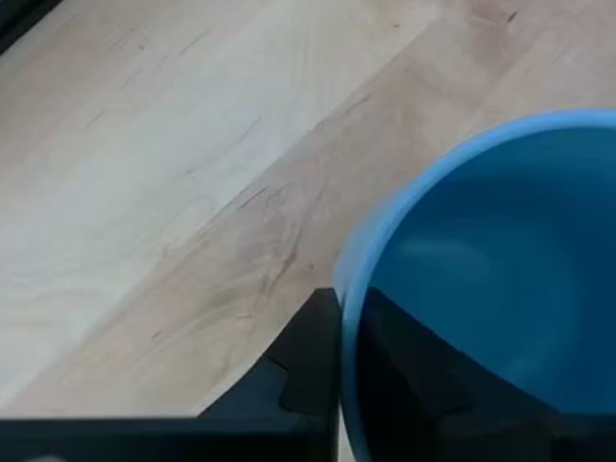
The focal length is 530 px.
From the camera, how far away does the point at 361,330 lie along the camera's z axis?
0.089 metres

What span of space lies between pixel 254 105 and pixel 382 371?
0.127m

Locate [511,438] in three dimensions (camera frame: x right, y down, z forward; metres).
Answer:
(0.016, 0.016, 0.042)

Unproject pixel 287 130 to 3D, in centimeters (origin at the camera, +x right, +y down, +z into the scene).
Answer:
(-0.7, -3.5, 18.3)

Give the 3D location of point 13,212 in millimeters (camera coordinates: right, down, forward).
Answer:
(-103, -7, 182)

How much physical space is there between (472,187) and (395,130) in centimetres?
5.2

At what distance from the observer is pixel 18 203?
18.2 centimetres

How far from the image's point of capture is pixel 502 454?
4.4 cm

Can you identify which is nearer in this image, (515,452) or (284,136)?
(515,452)

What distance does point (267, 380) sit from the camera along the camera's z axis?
2.65 inches

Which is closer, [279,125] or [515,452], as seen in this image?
[515,452]

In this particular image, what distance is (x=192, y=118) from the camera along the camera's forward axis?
18.3 cm

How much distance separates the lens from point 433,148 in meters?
0.184

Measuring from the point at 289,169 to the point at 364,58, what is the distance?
47mm

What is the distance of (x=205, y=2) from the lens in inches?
7.26

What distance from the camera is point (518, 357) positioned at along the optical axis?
153 mm

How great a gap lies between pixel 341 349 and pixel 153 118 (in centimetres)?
12.8

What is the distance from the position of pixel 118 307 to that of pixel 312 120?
9.3 cm

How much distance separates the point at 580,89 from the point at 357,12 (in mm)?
82

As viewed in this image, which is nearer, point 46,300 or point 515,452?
point 515,452

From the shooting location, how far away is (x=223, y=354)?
181 mm
